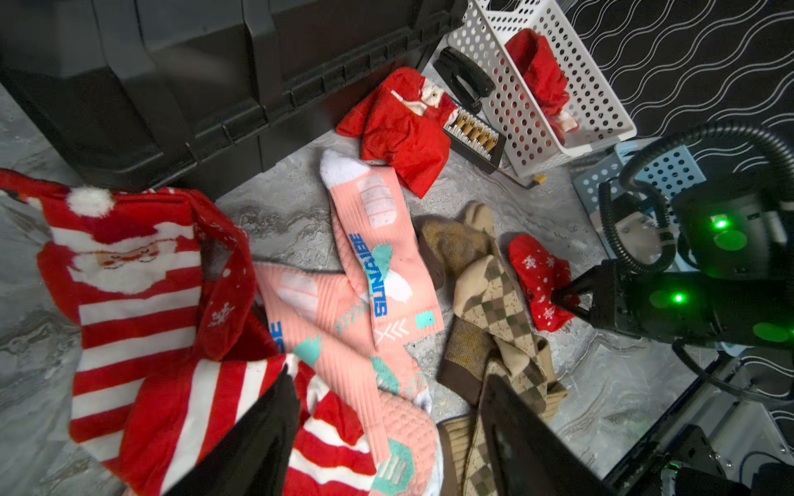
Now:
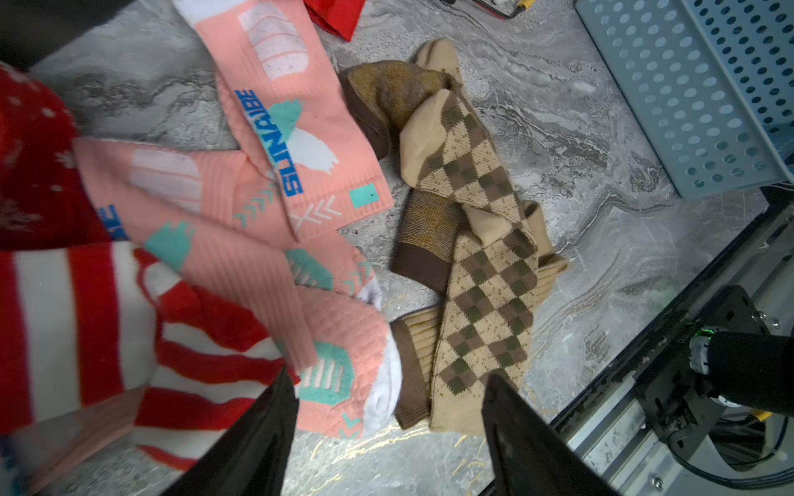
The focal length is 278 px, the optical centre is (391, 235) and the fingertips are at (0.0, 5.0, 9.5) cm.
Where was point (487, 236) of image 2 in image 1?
[514, 368]
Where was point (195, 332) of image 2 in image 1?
[329, 428]
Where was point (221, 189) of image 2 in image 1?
[330, 304]
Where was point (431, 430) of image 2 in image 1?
out of view
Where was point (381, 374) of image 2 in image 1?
[434, 474]
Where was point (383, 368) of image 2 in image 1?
[435, 469]
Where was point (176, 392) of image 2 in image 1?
[298, 471]
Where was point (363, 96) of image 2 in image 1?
[429, 243]
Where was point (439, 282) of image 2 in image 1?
[473, 397]
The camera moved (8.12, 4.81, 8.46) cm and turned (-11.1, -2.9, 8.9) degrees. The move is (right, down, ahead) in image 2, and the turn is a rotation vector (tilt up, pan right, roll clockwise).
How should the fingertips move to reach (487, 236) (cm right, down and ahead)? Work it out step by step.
In image 1: (514, 368)
Lens distortion: small, but non-square pixels can throw off triangulation
Depth ≈ 20.1 cm
Right of the camera = (x − centre x) × depth / focal length = (487 − 391) × 20.1 / 278 = 6.9 cm
Down from the camera = (y − centre y) × depth / focal length = (236 − 235) × 20.1 / 278 = 0.1 cm
From the fingertips = (right, down, depth) − fingertips = (6.9, 0.1, 20.1) − (0.0, 5.0, 9.5) = (6.9, -4.9, 10.6) cm
Between the fingers? no
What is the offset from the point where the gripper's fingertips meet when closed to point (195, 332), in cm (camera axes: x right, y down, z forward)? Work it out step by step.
In image 1: (329, 428)
Lens distortion: small
Corrected for the turn = (329, 428) rotated by (11.1, 2.9, -8.9) degrees = (372, 361)
Disparity in x = 372 − 195 = 177 px
Pixels from centre = 372 − 391 = -19 px
Depth = (focal length × move right − pixels from centre × move ahead) / disparity = (278 × 8.12 − (-19) × 8.46) / 177 = (2257.36 − (-160.74)) / 177 = 2418.1 / 177 = 13.7 cm
Right of the camera ≈ -9.7 cm
Down from the camera ≈ 4.5 cm
From the fingertips = (right, down, depth) − fingertips = (-9.7, 4.5, 13.7) − (0.0, 5.0, 9.5) = (-9.7, -0.5, 4.2) cm
Between the fingers? no
